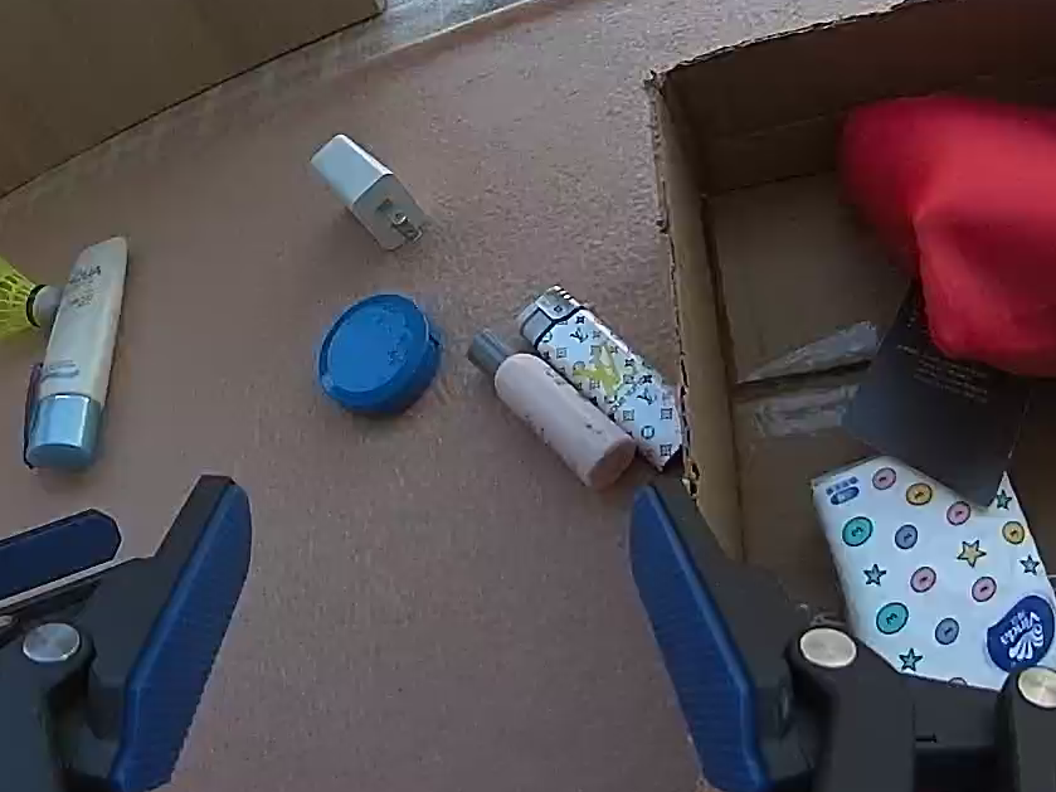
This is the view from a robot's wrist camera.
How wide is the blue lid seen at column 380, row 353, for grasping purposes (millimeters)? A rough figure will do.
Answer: 48 mm.
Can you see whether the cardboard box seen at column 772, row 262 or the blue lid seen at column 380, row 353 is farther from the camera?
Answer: The blue lid.
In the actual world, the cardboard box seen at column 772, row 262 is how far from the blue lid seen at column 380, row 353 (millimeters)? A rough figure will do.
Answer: 149 mm.
